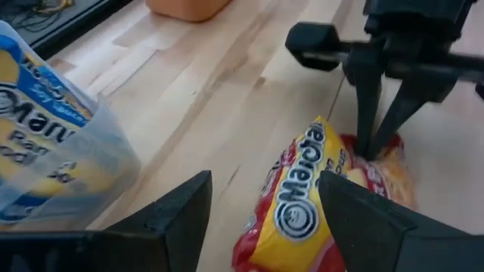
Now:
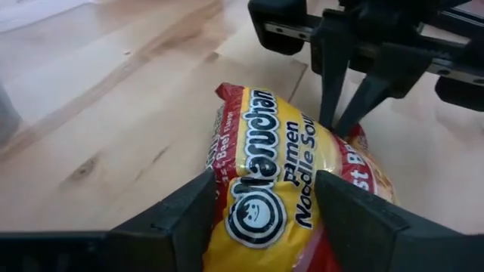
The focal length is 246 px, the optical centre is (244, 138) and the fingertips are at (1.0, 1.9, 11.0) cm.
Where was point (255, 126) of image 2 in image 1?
[304, 156]
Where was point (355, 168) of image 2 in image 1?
[374, 184]
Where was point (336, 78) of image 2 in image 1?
[370, 99]
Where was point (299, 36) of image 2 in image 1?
[334, 60]
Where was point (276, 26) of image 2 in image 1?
[313, 55]
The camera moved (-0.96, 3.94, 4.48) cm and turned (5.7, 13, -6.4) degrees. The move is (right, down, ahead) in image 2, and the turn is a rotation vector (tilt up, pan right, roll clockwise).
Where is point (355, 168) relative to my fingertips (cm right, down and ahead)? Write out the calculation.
Same point in image 1: (374, 184)
Lens distortion: small
Corrected for the turn = (374, 184) rotated by (-5.7, -13, 6.4) degrees = (305, 215)
Parallax in x = 305 − 355 = -50 px
Pixels from centre = 305 − 244 = 61 px
Depth = (focal length × move right − pixels from centre × move ahead) / parallax = (246 × (-0.96) − 61 × 4.48) / (-50) = (-236.16 − 273.28) / (-50) = -509.44 / (-50) = 10.2 cm
Right of the camera = (x − centre x) × depth / focal length = (355 − 244) × 10.2 / 246 = 4.6 cm
Down from the camera = (y − centre y) × depth / focal length = (168 − 138) × 10.2 / 246 = 1.2 cm
Offset = (right, down, depth) − fingertips = (4.6, 1.2, 10.2) − (1.0, 1.9, 11.0) = (3.6, -0.7, -0.8) cm
Between the fingers? maybe
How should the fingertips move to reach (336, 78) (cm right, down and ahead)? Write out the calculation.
Same point in image 1: (370, 99)
Lens distortion: small
Corrected for the turn = (370, 99) rotated by (-5.7, -13, 6.4) degrees = (307, 136)
Parallax in y = 136 − 78 = 58 px
Pixels from centre = 136 − 138 = -2 px
Depth = (focal length × move down − pixels from centre × move ahead) / parallax = (246 × 3.94 − (-2) × 4.48) / 58 = (969.24 − (-8.96)) / 58 = 978.2 / 58 = 16.9 cm
Right of the camera = (x − centre x) × depth / focal length = (336 − 244) × 16.9 / 246 = 6.3 cm
Down from the camera = (y − centre y) × depth / focal length = (78 − 138) × 16.9 / 246 = -4.1 cm
Offset = (right, down, depth) − fingertips = (6.3, -4.1, 16.9) − (1.0, 1.9, 11.0) = (5.3, -6.0, 5.9) cm
Between the fingers? no
